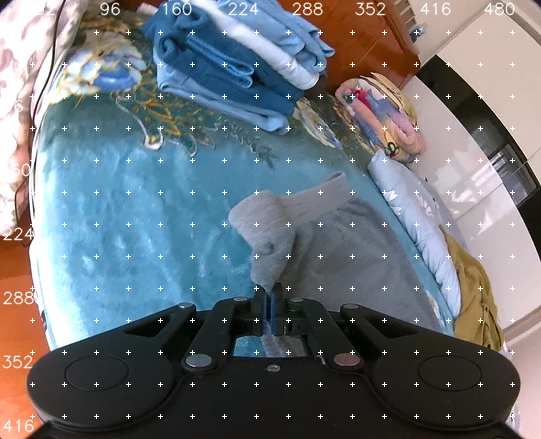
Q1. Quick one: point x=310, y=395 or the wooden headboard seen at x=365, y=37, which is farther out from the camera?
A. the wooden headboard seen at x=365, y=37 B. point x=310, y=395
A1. A.

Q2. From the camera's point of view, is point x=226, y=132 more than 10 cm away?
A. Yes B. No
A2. A.

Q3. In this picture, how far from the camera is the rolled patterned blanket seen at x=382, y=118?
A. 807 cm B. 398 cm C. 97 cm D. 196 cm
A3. C.

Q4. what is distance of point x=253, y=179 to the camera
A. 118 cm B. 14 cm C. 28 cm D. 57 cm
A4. C.

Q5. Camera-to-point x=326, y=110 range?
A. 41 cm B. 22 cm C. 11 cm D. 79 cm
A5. D.

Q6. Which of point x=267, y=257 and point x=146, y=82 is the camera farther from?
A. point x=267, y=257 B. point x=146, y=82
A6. B.

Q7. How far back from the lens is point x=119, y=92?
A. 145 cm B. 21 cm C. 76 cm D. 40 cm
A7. B.

